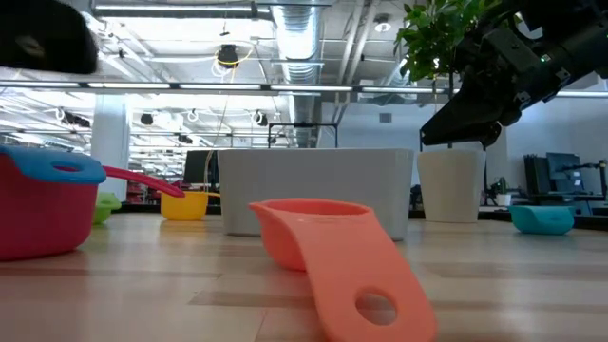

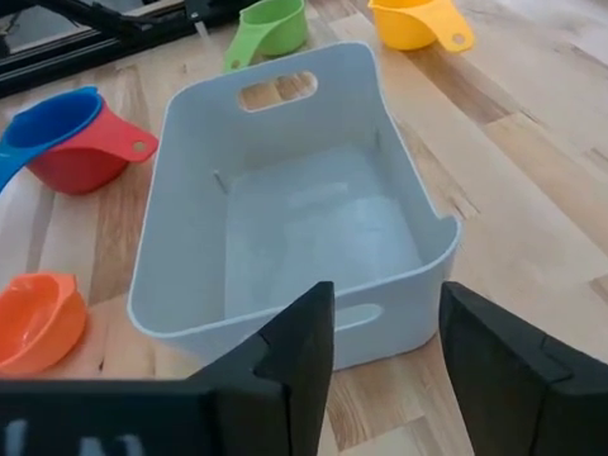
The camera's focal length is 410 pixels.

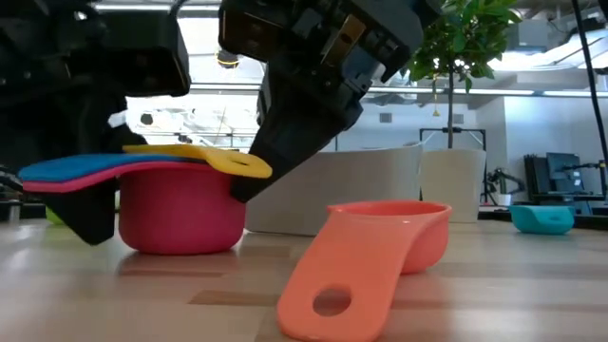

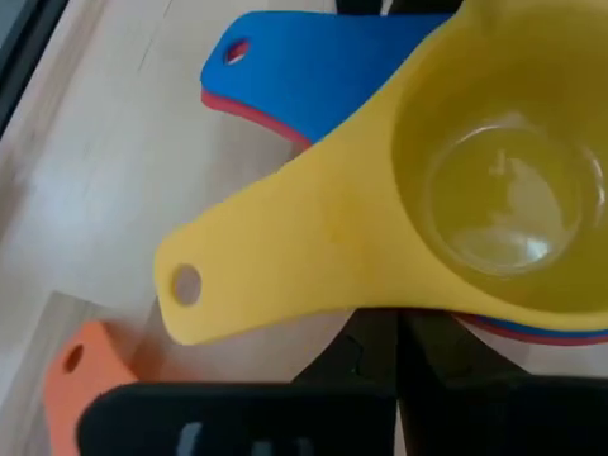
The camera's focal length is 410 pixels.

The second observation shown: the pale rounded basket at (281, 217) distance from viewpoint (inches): 12
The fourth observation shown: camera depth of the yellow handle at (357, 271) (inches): 3
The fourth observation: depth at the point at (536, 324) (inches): 3
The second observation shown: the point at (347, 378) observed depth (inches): 8
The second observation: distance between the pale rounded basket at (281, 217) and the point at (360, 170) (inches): 3
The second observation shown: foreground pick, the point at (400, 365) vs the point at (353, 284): point at (400, 365)
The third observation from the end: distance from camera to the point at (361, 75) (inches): 11
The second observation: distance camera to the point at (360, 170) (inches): 12
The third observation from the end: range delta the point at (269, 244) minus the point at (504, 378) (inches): 9
